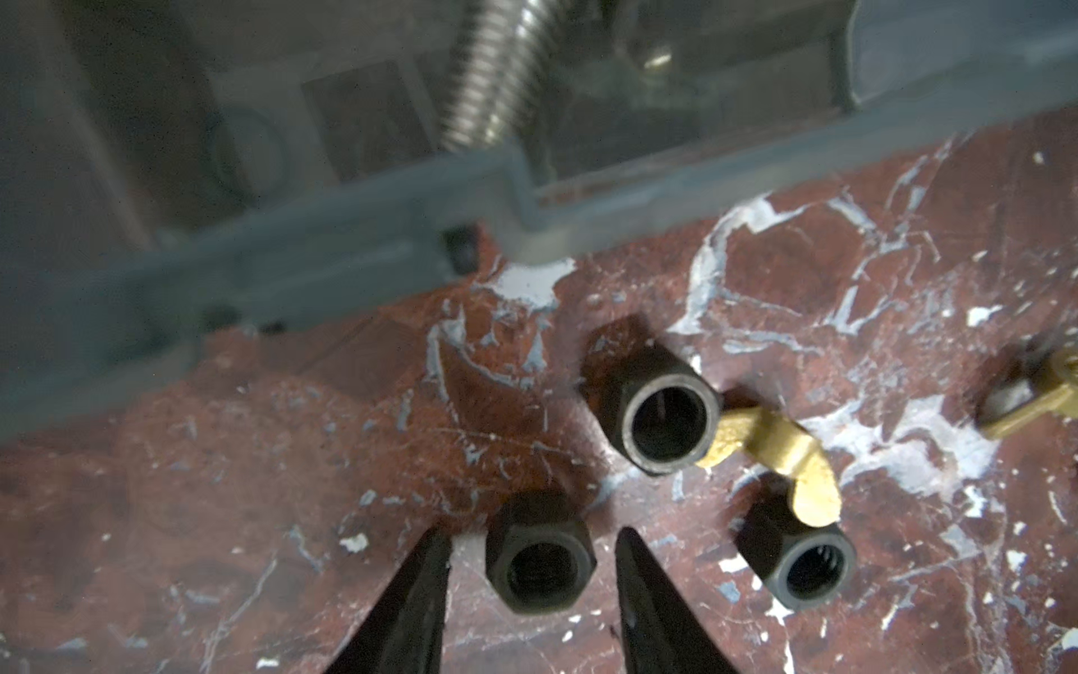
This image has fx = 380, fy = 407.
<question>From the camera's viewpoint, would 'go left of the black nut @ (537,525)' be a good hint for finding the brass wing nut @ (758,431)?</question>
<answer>no</answer>
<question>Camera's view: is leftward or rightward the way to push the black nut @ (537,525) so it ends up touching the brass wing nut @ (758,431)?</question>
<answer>rightward</answer>
